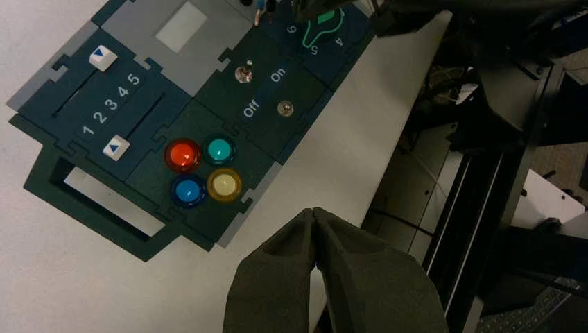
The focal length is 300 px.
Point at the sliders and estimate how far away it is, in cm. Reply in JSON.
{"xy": [101, 58], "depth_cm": 25.4}
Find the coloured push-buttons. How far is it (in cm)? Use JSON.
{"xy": [222, 183], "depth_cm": 28.4}
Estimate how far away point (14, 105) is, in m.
0.25
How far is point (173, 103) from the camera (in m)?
0.28
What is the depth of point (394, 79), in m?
0.45
